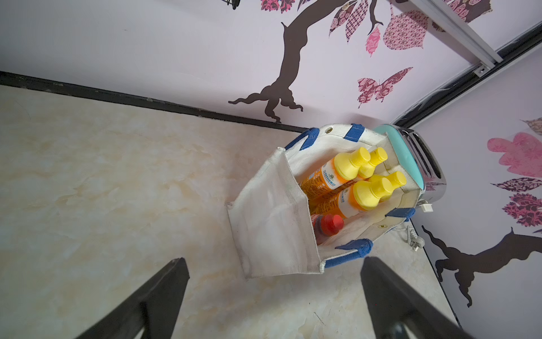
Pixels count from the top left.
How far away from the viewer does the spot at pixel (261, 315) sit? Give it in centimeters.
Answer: Approx. 36.7cm.
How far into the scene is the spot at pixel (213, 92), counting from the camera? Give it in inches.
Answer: Approx. 20.3in.
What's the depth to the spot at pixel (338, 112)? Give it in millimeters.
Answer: Approx. 719mm.
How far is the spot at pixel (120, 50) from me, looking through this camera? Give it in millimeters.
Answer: Approx. 382mm.
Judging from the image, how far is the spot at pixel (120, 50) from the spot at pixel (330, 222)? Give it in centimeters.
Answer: Approx. 50.3cm.
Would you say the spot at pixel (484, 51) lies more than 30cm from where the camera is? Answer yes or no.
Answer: Yes.
